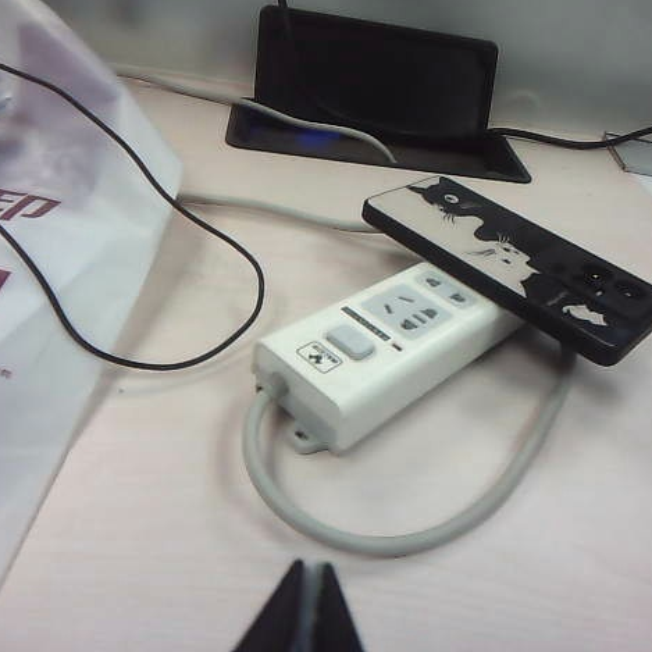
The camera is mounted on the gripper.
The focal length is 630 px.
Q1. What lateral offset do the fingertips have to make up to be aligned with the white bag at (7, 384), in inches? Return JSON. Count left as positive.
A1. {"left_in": 5.5}

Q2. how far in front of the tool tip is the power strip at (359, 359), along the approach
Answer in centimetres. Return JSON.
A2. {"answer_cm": 16.8}

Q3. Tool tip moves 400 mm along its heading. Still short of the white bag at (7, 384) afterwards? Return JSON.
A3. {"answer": false}

